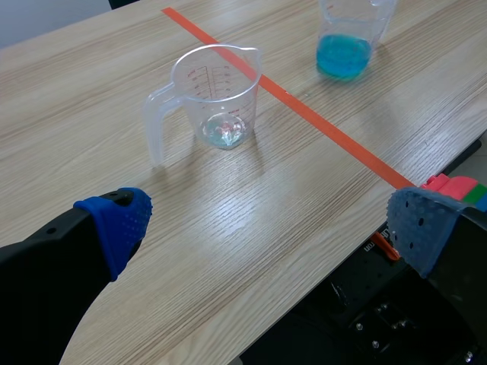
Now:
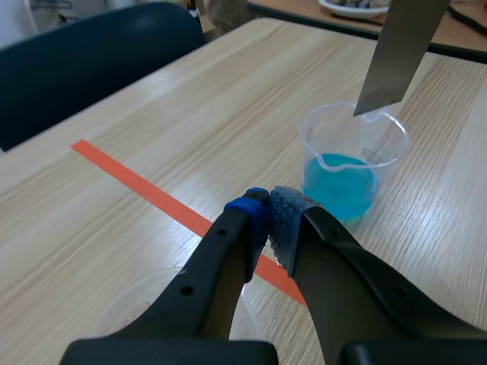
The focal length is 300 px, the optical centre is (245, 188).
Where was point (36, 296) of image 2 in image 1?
[136, 82]
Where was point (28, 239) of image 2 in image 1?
[132, 56]
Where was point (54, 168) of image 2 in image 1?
[149, 21]
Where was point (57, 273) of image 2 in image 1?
[149, 74]
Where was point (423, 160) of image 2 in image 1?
[417, 55]
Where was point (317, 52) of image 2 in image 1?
out of view
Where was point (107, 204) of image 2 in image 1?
[183, 45]
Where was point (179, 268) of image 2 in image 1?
hidden
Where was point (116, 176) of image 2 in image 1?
[191, 31]
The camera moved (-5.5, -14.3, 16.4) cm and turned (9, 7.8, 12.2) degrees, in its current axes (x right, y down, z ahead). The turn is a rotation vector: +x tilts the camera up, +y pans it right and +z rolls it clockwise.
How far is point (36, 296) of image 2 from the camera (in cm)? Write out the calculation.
Same point in image 1: (136, 82)
Lens distortion: small
Corrected for the turn = (136, 82) rotated by (-9, -7.8, -12.2) degrees = (76, 157)
Parallax in y = 157 - 296 = -139 px
Pixels from centre = 157 - 188 = -31 px
Depth = (focal length · move down - pixels from centre · move ahead) / parallax = (300 · (-14.3) - (-31) · 16.4) / (-139) = (-4290 - (-508.4)) / (-139) = -3781.6 / (-139) = 27.2 cm
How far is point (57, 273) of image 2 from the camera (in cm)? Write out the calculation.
Same point in image 1: (149, 74)
Lens distortion: small
Corrected for the turn = (149, 74) rotated by (-9, -7.8, -12.2) degrees = (89, 147)
Parallax in y = 147 - 273 = -126 px
Pixels from centre = 147 - 188 = -41 px
Depth = (focal length · move down - pixels from centre · move ahead) / parallax = (300 · (-14.3) - (-41) · 16.4) / (-126) = (-4290 - (-672.4)) / (-126) = -3617.6 / (-126) = 28.7 cm
